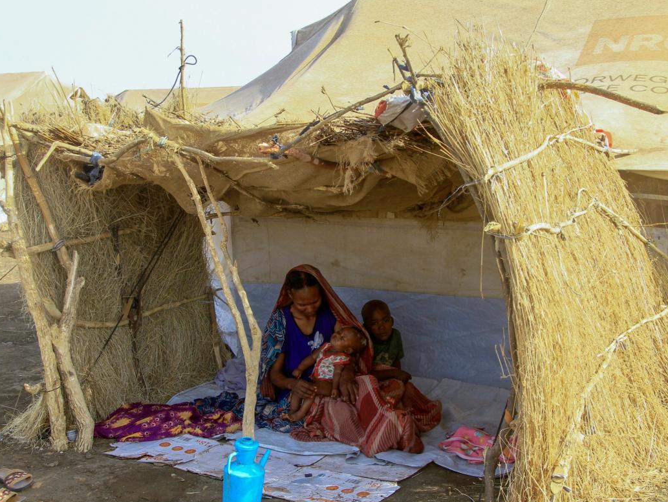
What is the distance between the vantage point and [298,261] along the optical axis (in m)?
6.26

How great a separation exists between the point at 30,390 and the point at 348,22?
449 cm

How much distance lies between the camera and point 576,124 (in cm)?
412

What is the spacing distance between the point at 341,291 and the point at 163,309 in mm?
1508

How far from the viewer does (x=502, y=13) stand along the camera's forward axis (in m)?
6.25

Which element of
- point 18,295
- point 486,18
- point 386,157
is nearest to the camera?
point 386,157

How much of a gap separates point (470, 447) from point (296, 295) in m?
1.67

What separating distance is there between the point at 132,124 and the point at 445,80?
273cm

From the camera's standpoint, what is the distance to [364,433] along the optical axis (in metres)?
4.61

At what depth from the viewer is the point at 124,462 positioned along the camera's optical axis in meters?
4.46

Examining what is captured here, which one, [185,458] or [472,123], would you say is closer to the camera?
[472,123]

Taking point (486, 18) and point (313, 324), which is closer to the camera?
point (313, 324)

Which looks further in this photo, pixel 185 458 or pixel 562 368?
pixel 185 458

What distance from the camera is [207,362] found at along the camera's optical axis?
621 cm

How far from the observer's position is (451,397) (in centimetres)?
533

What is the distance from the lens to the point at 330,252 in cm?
609

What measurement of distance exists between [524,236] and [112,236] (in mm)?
3315

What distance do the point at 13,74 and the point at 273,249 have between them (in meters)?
12.3

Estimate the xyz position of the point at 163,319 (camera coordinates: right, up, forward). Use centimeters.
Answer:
(-142, -57, 578)

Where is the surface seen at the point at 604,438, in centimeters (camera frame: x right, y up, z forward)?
(130, -90, 331)

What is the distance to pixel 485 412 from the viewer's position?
16.6 feet

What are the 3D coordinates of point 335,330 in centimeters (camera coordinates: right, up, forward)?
(1, -58, 508)

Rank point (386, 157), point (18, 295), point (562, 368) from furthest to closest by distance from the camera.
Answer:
point (18, 295)
point (386, 157)
point (562, 368)
